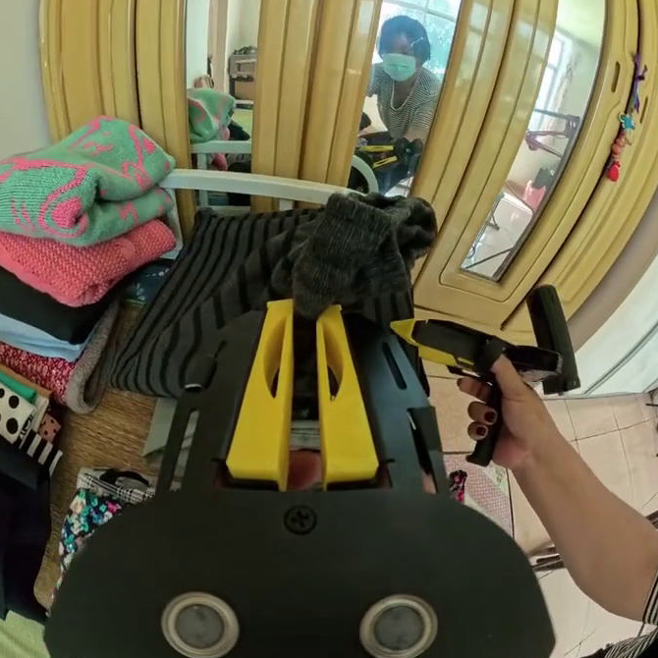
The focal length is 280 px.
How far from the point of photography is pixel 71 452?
1.334ft

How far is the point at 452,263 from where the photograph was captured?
960mm

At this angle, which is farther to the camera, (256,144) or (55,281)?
(256,144)

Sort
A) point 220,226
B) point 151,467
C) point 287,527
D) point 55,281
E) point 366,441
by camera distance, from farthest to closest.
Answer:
point 220,226
point 151,467
point 55,281
point 366,441
point 287,527

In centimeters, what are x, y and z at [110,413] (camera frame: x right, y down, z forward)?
(-49.6, 20.5, 48.9)

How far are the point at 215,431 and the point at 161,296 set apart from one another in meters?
0.574

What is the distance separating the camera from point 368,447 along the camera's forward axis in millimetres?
70

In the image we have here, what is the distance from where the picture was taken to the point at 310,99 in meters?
0.573

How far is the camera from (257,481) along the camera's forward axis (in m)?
0.063

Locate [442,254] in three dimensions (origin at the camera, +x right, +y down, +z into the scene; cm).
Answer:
(41.5, -26.3, 93.3)

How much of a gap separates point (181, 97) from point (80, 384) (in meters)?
0.796

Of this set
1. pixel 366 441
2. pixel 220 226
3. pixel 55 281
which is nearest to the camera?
pixel 366 441

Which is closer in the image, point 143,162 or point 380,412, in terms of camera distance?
point 380,412

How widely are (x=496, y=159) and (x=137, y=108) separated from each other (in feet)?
3.591

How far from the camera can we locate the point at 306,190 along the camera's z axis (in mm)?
628

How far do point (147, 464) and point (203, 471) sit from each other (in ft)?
1.854

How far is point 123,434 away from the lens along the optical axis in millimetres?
473

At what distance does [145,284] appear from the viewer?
67.9 cm

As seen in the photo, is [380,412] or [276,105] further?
[276,105]

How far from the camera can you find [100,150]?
36.7 centimetres

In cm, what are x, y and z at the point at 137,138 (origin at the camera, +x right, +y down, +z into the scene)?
(-42.7, -43.0, 43.0)

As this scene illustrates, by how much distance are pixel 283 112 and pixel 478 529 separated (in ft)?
2.757

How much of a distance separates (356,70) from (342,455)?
31.91 inches
